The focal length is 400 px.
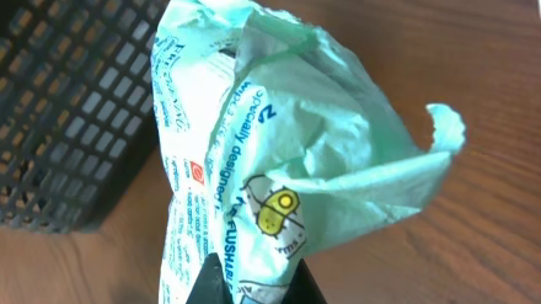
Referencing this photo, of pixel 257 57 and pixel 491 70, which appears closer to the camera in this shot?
pixel 257 57

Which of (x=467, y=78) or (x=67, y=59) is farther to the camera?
(x=67, y=59)

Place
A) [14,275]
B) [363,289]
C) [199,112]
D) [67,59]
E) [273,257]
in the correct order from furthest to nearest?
[14,275]
[67,59]
[363,289]
[199,112]
[273,257]

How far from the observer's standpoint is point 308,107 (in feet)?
0.247

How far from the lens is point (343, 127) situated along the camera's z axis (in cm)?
7.9

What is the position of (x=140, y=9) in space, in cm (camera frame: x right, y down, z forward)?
(-15.9, -17.4, 47.1)

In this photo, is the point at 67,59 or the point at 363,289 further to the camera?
the point at 67,59

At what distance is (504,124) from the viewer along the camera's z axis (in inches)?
11.97

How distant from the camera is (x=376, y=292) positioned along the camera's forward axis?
0.306 m

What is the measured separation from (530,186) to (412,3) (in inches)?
8.52

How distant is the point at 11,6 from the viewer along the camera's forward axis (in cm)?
37.1

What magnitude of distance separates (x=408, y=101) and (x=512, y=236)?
0.453 ft

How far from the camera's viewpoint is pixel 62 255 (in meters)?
0.593

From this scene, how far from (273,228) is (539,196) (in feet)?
0.881

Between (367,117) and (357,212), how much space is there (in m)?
0.019

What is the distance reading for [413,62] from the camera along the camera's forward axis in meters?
0.374

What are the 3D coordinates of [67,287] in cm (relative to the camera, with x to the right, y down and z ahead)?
(-28.9, 19.2, 55.0)

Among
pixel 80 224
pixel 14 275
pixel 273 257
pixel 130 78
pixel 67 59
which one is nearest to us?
pixel 273 257

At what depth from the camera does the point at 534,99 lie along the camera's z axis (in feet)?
0.985

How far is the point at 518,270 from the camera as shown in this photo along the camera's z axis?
26.3 cm

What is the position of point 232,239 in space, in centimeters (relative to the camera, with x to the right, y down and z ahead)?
(-0.7, 1.5, 7.1)

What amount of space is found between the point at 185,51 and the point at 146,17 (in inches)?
16.38

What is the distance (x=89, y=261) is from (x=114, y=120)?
0.206m
